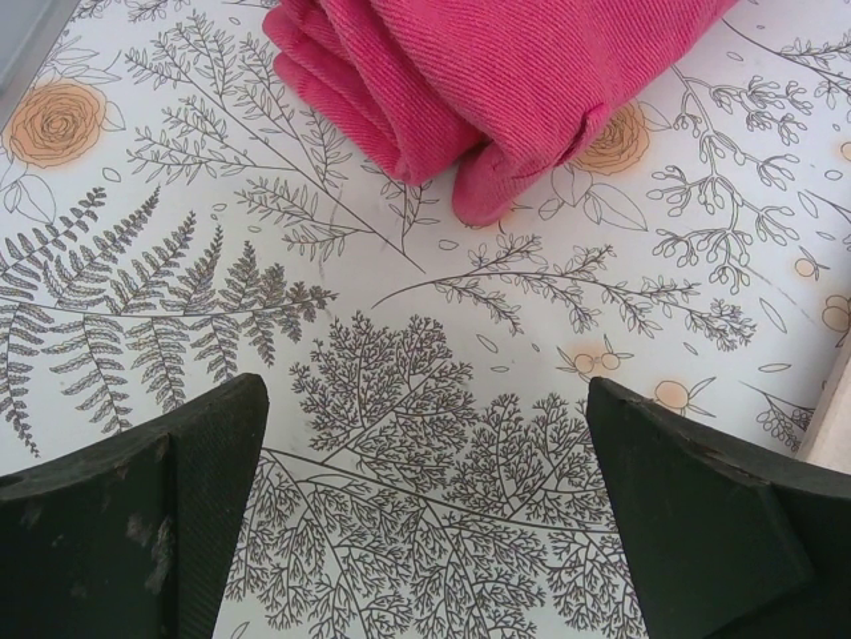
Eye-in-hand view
Tell me how far into the scene the magenta cloth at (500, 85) sits, measured from the camera. Use centimeters. Reply in plain English.
The estimated depth of the magenta cloth from the camera is 13.5 centimetres.
Sighting down the gripper, is the magenta cloth within 3 centimetres of that line? (Y/N)
N
